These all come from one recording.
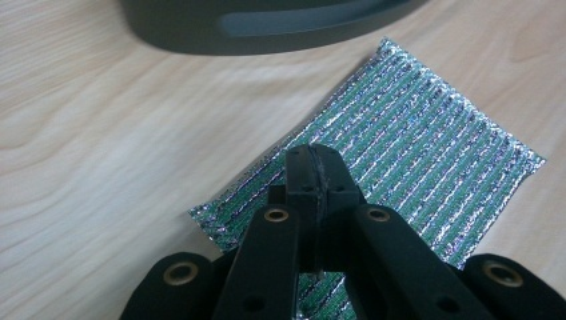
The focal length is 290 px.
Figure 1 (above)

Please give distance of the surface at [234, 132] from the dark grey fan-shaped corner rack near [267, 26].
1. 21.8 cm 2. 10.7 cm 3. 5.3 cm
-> 3
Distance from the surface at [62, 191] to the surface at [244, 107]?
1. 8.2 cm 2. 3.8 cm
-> 1
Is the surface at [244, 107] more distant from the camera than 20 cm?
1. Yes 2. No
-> 2
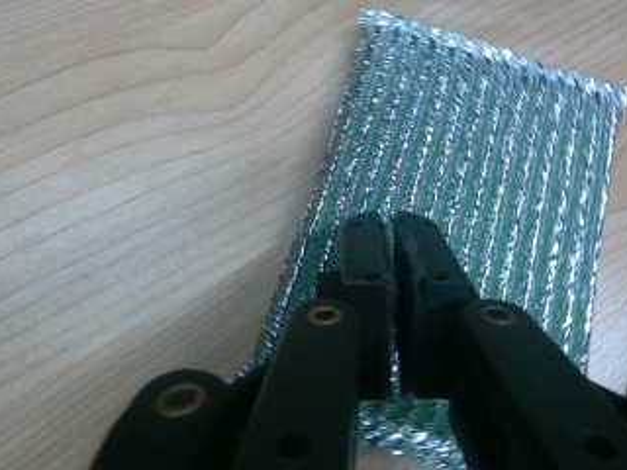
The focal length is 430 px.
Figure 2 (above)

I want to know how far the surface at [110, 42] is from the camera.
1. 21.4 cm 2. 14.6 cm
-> 2
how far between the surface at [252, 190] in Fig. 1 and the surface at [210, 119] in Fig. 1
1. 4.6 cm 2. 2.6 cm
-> 1
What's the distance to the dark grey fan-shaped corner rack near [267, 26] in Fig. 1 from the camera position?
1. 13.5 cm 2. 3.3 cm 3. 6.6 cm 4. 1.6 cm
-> 1
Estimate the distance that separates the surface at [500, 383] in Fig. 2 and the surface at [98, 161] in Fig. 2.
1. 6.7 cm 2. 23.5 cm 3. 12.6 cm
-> 3
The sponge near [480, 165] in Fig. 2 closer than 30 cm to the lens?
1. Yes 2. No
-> 1
